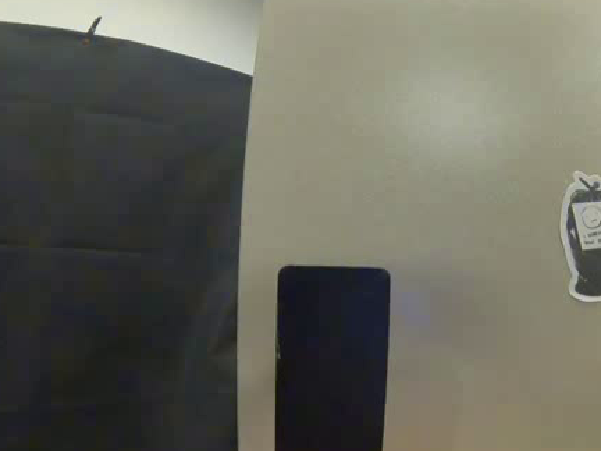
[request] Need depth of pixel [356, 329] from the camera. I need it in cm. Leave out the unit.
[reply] 11.4
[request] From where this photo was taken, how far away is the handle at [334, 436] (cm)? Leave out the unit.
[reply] 10.6
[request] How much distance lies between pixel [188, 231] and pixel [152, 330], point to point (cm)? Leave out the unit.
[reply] 22.6
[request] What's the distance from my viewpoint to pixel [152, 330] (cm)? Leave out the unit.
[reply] 77.6
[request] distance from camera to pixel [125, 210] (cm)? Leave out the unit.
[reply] 79.4
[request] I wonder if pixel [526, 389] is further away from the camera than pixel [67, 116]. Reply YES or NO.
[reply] NO
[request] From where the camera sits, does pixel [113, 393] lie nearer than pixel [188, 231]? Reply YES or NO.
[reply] YES
